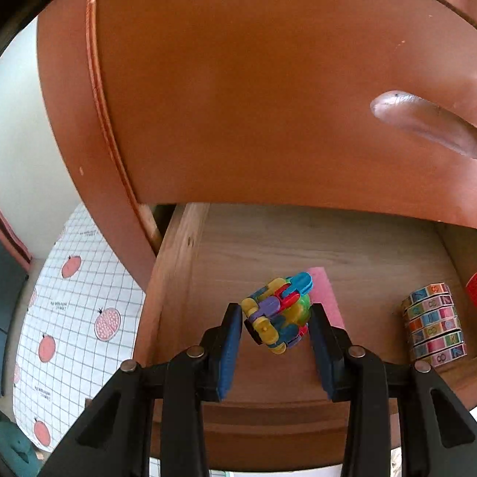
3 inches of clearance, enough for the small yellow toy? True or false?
True
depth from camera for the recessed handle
3.4 inches
